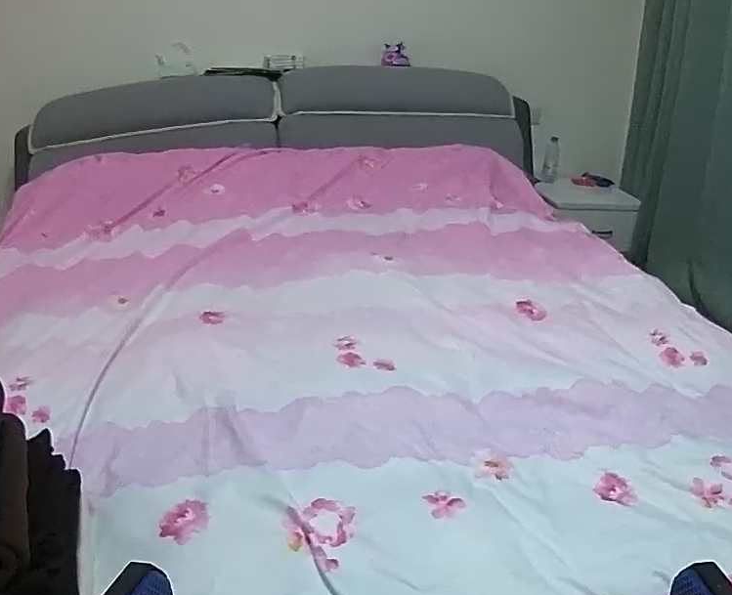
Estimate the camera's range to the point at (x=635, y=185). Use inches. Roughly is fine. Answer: 97 in
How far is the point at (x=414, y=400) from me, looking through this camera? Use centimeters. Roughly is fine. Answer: 85 cm
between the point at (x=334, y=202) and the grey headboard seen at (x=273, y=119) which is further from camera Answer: the grey headboard seen at (x=273, y=119)
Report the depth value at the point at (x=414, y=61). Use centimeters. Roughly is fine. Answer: 230 cm
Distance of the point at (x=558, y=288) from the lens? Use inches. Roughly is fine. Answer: 47 in
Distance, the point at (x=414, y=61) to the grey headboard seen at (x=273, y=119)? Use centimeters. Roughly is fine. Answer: 65 cm
